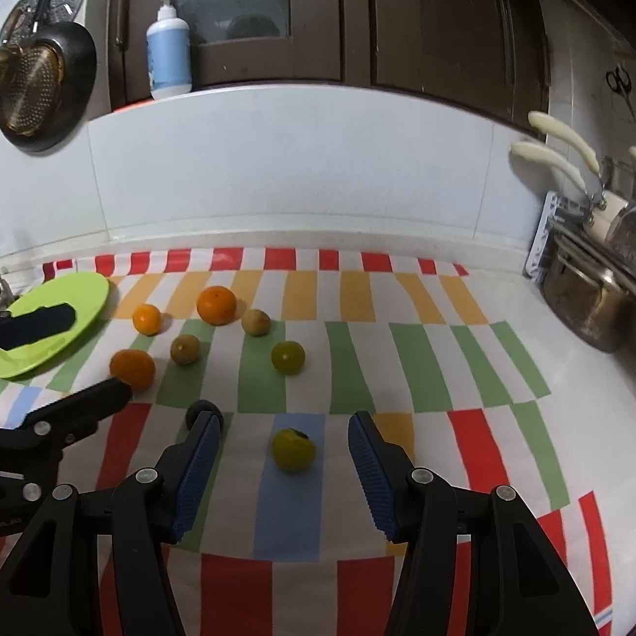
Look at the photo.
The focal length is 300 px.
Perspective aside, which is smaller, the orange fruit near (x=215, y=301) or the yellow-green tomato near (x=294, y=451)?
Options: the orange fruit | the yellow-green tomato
the yellow-green tomato
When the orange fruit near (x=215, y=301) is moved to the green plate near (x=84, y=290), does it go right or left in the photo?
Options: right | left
left
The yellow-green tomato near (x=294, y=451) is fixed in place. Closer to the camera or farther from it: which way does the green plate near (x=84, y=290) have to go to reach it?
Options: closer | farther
closer
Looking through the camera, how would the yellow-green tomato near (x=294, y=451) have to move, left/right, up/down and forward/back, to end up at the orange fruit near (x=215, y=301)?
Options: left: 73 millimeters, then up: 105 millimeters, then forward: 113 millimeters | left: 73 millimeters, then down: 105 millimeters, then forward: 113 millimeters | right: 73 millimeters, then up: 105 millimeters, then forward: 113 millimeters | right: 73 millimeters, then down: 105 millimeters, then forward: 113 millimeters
left: 73 millimeters, then up: 105 millimeters, then forward: 113 millimeters
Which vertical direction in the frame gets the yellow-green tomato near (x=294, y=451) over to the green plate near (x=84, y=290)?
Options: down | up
up
